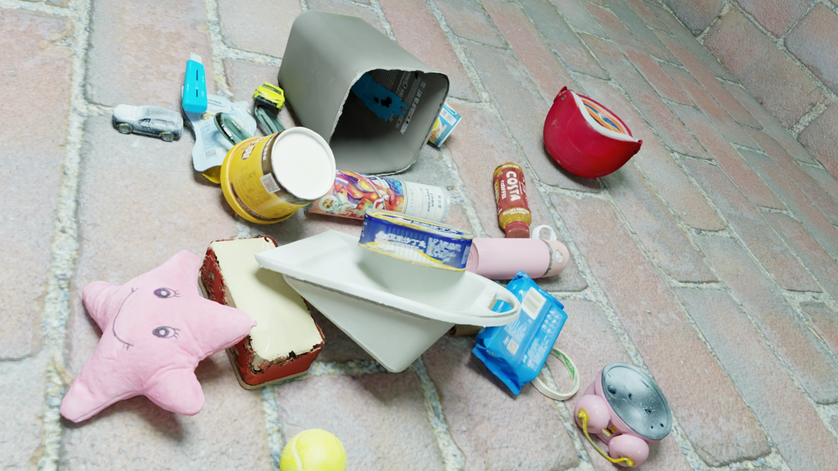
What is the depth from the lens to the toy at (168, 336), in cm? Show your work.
Edge pixels: (61, 413), (253, 323)
Physical span across the line of sight: about 21.4 cm
Apparent span = sqrt((253 - 61)^2 + (413 - 323)^2) = 212 px
Focal length: about 600 px
Distance from the camera = focal length * physical span / apparent span = 600 * 21.4 / 212 = 60.6 cm
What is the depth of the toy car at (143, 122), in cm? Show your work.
Edge pixels: (112, 115), (183, 128)
Physical span across the line of sight: about 9.9 cm
Apparent span = sqrt((183 - 112)^2 + (128 - 115)^2) = 72 px
Distance from the camera = focal length * physical span / apparent span = 600 * 9.9 / 72 = 82.5 cm
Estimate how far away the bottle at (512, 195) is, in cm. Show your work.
Edge pixels: (506, 162), (517, 237)
Physical span across the line of sight: about 13.6 cm
Apparent span = sqrt((517 - 506)^2 + (237 - 162)^2) = 76 px
Distance from the camera = focal length * physical span / apparent span = 600 * 13.6 / 76 = 107.4 cm
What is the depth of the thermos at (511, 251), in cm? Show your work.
Edge pixels: (466, 267), (566, 247)
Physical span across the line of sight: about 16.3 cm
Apparent span = sqrt((566 - 466)^2 + (267 - 247)^2) = 102 px
Distance from the camera = focal length * physical span / apparent span = 600 * 16.3 / 102 = 95.9 cm
